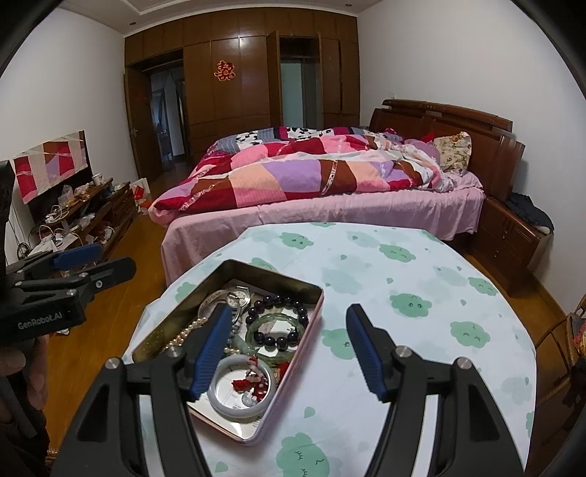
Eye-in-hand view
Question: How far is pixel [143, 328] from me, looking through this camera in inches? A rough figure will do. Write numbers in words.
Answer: ten inches

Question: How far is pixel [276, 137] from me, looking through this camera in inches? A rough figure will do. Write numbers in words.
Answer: seventy-four inches

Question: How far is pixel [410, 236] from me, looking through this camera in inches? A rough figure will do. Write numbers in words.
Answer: sixteen inches

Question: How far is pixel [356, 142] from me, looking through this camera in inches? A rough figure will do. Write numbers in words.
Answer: fifty-one inches

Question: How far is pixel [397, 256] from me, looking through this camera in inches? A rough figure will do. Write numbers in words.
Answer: fifteen inches

